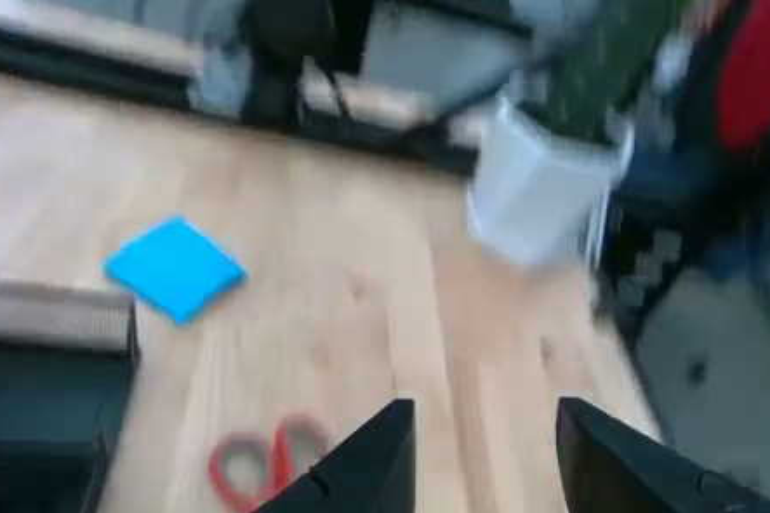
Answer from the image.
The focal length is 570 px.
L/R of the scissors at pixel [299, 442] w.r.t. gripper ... left
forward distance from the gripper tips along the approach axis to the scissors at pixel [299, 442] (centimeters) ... 22.0
